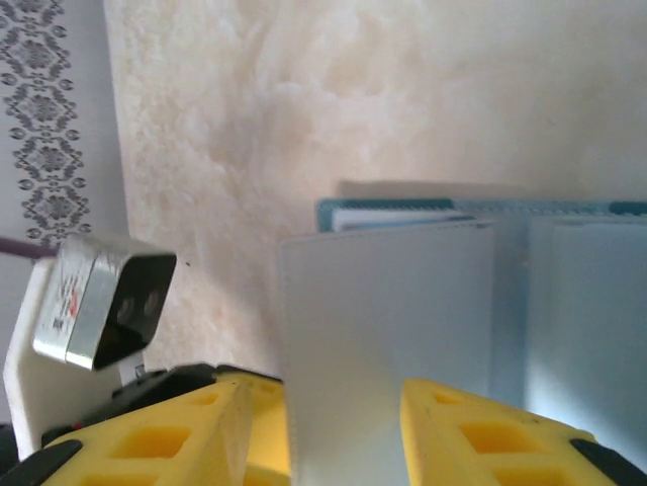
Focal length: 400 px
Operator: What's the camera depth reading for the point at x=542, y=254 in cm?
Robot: It's roughly 10.4 centimetres from the lens.
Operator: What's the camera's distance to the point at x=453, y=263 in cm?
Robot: Estimated at 10.6 centimetres.
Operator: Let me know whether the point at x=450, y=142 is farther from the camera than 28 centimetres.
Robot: no
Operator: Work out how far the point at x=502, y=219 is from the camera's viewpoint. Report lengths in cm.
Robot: I'd say 11.1 centimetres.
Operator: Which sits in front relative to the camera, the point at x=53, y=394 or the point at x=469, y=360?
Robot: Pretty sure it's the point at x=469, y=360.
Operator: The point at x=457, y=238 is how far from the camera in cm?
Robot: 10.7 centimetres.
